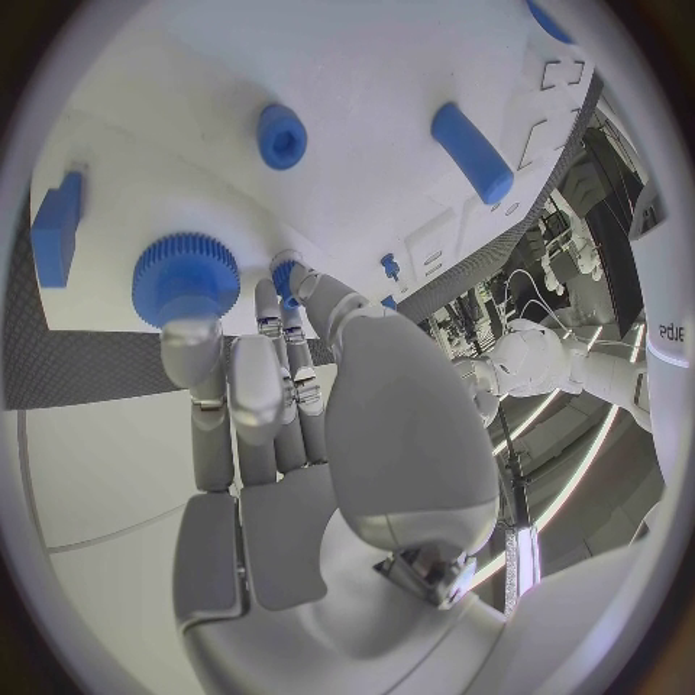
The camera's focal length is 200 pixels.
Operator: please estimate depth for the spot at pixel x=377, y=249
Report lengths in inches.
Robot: Around 6.3 inches.
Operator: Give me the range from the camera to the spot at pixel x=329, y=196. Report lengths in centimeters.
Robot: Around 9.0 centimeters.
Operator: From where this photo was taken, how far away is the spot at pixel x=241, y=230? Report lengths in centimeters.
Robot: Around 8.5 centimeters.
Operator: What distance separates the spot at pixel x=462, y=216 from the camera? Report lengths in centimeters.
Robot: Around 15.8 centimeters.
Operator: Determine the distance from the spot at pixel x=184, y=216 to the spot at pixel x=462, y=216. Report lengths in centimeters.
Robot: Around 22.0 centimeters.
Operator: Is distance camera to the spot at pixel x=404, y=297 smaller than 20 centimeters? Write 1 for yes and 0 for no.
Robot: 0
